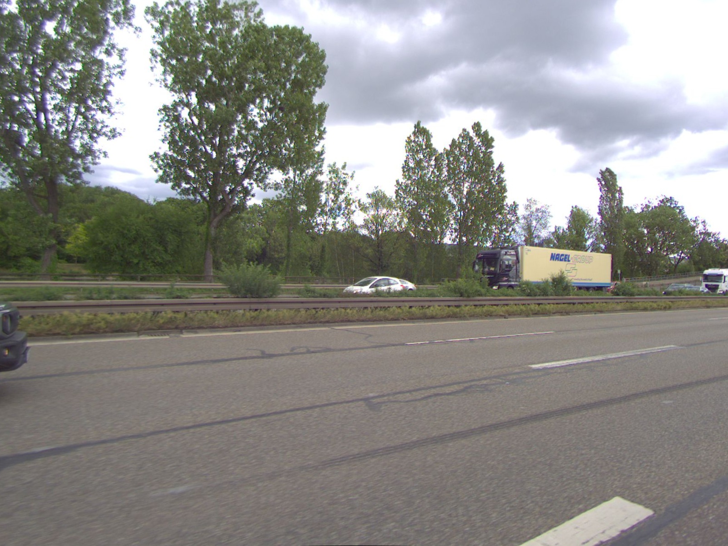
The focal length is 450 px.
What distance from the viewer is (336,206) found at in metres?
45.4

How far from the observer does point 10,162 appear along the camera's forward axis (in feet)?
95.5

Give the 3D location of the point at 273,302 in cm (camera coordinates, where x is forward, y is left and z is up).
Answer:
(1314, 268, -85)

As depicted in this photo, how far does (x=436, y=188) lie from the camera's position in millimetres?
51608

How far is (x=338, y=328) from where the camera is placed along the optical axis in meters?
12.3

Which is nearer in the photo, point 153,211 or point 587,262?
point 153,211

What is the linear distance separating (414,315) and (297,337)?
6.27 metres

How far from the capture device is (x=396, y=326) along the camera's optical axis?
527 inches

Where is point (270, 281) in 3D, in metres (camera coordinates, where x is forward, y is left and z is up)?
(12.76, 2.68, -0.24)

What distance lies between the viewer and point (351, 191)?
46.7 m

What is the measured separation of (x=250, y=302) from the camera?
12760 millimetres

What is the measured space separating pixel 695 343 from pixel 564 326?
3.57 meters

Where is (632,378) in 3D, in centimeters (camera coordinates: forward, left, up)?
(672, -400, -151)

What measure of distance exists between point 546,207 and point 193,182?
51.3 metres

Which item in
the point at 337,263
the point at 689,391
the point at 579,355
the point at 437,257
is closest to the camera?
the point at 689,391

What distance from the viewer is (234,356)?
7925mm

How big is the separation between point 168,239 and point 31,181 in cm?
928

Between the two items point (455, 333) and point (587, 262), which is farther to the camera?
point (587, 262)

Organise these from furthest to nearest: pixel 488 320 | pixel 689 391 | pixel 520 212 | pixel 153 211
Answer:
pixel 520 212 > pixel 153 211 > pixel 488 320 > pixel 689 391

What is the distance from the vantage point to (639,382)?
647 cm

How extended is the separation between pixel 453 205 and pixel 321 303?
139 feet

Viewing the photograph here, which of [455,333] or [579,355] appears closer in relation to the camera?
[579,355]

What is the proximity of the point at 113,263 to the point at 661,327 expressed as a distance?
115 feet
